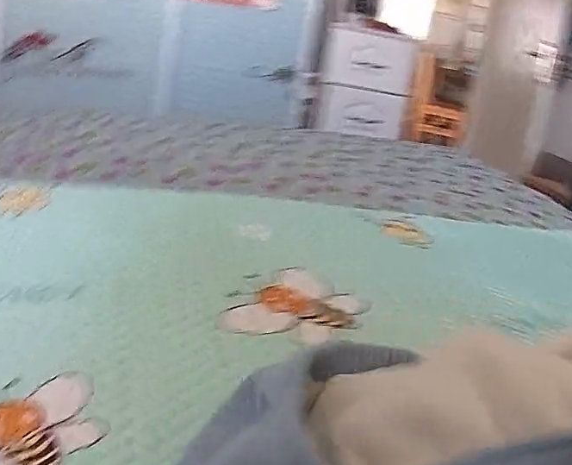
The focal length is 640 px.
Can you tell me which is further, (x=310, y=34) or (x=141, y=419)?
(x=310, y=34)

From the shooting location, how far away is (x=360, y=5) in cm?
264.6

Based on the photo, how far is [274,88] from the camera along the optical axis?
8.333ft

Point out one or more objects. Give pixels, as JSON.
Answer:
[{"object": "pale cuff", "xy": [500, 399]}]

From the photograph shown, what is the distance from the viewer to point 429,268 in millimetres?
833

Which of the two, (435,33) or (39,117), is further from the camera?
(435,33)

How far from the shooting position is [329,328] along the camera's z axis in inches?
24.13

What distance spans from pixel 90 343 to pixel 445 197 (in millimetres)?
894

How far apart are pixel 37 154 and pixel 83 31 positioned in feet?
4.410

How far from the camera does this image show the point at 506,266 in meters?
0.894

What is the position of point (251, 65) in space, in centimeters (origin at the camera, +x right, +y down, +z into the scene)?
(-13.4, -66.6, 248.3)

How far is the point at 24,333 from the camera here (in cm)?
51.2

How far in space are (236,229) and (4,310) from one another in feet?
1.194

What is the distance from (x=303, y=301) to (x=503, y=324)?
233mm

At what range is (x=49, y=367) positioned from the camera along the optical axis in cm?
46.7

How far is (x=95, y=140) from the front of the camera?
124.7 centimetres

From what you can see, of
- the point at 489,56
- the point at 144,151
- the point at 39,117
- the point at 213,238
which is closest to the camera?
the point at 213,238

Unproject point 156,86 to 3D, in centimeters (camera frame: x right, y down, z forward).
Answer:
(-49.0, -57.2, 240.0)
